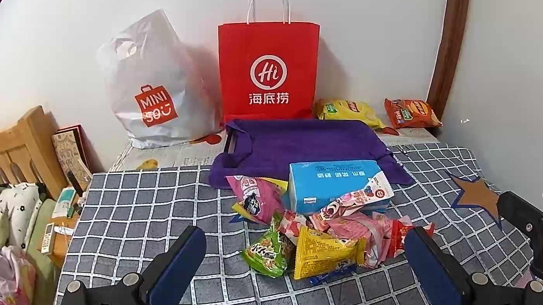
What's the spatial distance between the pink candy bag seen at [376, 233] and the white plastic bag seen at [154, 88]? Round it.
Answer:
The distance of the pink candy bag seen at [376, 233] from the white plastic bag seen at [154, 88] is about 0.51 m.
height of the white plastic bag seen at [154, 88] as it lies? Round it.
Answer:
The white plastic bag seen at [154, 88] rises 0.29 m from the table.
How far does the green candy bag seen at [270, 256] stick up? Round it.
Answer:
The green candy bag seen at [270, 256] rises 0.04 m from the table.
